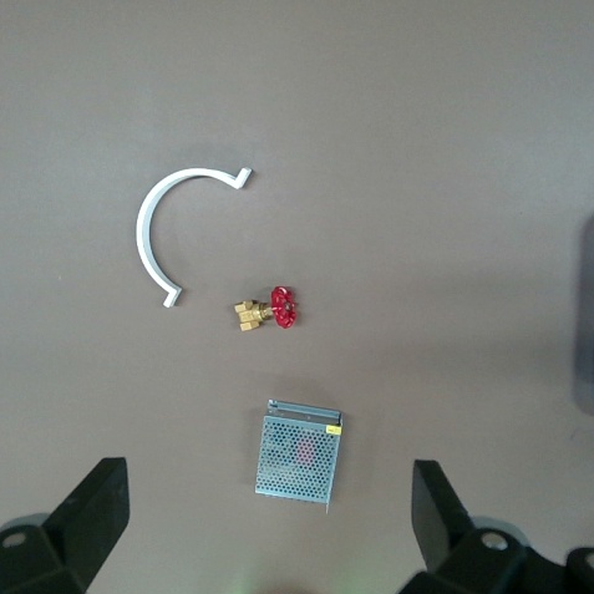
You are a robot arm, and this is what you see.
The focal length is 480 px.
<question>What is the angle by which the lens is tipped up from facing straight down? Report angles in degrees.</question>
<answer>10</answer>
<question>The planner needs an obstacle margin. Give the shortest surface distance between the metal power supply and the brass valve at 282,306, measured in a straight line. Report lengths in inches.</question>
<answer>4</answer>
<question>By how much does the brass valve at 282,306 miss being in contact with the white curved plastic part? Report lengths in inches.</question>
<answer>3</answer>
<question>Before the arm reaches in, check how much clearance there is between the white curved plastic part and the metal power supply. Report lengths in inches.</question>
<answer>7</answer>
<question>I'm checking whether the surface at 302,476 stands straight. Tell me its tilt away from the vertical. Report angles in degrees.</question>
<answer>88</answer>
